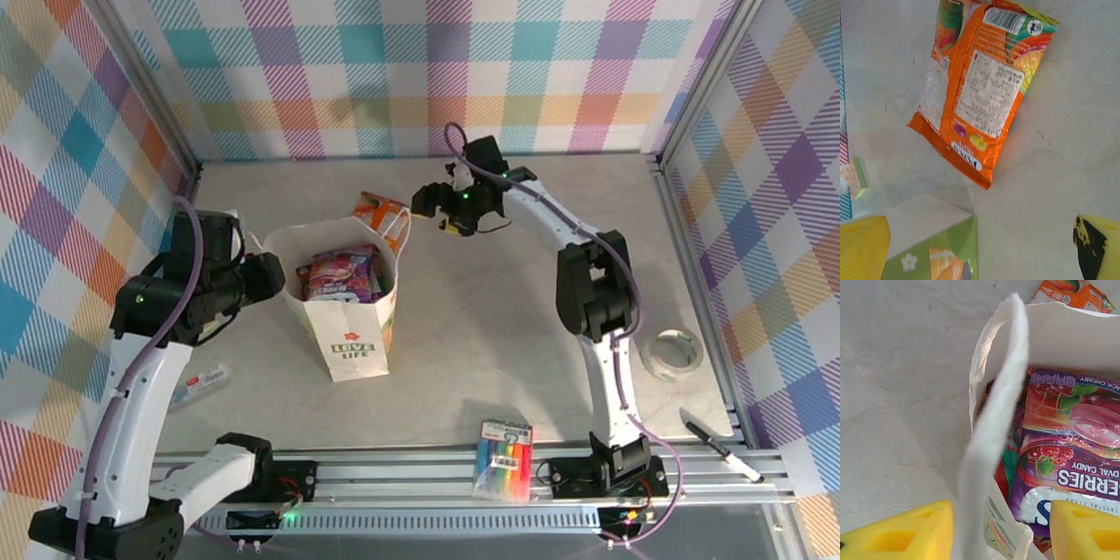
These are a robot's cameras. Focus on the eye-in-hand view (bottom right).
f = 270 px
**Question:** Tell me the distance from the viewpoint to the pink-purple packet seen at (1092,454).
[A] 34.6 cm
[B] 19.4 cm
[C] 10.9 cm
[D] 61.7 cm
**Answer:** B

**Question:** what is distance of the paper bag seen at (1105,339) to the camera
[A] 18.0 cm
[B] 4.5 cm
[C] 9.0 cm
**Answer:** A

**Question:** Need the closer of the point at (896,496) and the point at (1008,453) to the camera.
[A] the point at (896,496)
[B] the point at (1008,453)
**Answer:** B

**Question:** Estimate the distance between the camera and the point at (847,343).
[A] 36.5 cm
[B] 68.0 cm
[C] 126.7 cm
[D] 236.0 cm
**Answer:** A

